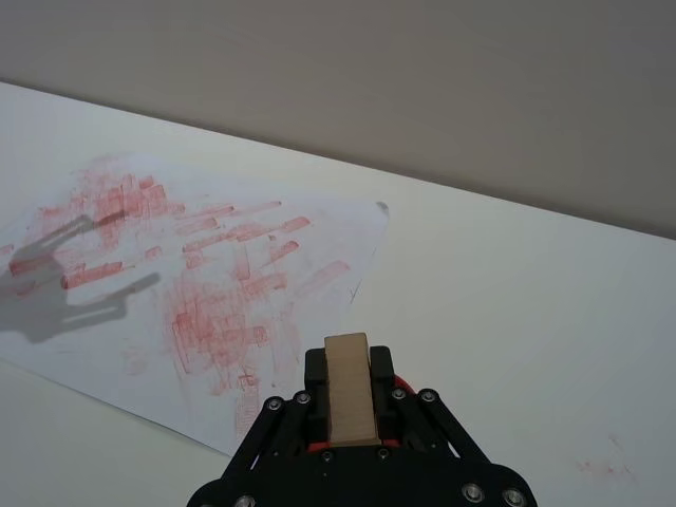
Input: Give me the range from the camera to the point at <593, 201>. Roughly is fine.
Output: 30 cm
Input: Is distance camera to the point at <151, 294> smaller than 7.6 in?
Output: no
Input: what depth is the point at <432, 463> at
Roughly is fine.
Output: 11 cm
